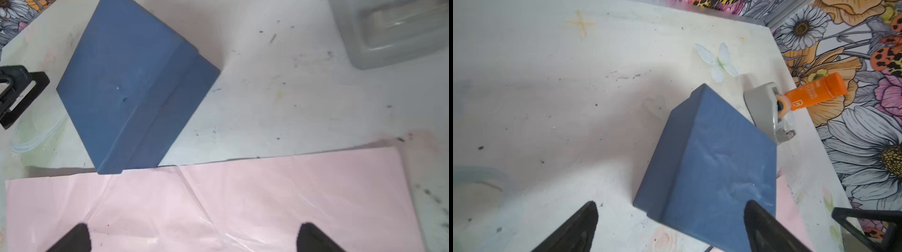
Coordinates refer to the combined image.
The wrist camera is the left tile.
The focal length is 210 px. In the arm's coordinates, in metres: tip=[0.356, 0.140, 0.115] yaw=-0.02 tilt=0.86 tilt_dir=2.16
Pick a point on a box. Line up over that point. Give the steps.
Box: at (132, 83)
Spot straight below the gripper: (261, 199)
Offset right in the picture ≈ -0.081 m
Offset up in the picture ≈ 0.090 m
Picture right, in the arm's axes = (cos(yaw), sin(yaw)) = (cos(-0.02), sin(-0.02)) = (1.000, -0.020)
Picture up, in the arm's axes = (-sin(yaw), cos(yaw)) = (0.020, 1.000)
Move = offset right · picture right + offset up · picture up = -0.081 · (1.000, -0.020) + 0.090 · (0.020, 1.000) = (-0.079, 0.092) m
New position = tip + move = (0.356, 0.140) + (-0.079, 0.092) = (0.277, 0.232) m
Length of the move = √((-0.079)² + 0.092²) = 0.121 m
Lined up before moving (within 0.02 m)? 0.121 ≥ 0.02, so no
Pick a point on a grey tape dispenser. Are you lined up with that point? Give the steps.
Grey tape dispenser: at (396, 1)
Spot straight below the gripper: (261, 199)
Offset right in the picture ≈ 0.098 m
Offset up in the picture ≈ 0.119 m
Picture right, in the arm's axes = (cos(yaw), sin(yaw)) = (cos(-0.02), sin(-0.02)) = (1.000, -0.020)
Picture up, in the arm's axes = (-sin(yaw), cos(yaw)) = (0.020, 1.000)
Move = offset right · picture right + offset up · picture up = 0.098 · (1.000, -0.020) + 0.119 · (0.020, 1.000) = (0.100, 0.117) m
New position = tip + move = (0.356, 0.140) + (0.100, 0.117) = (0.456, 0.257) m
Length of the move = √(0.100² + 0.117²) = 0.154 m
Lined up (within 0.02 m)? 0.154 ≥ 0.02, so no
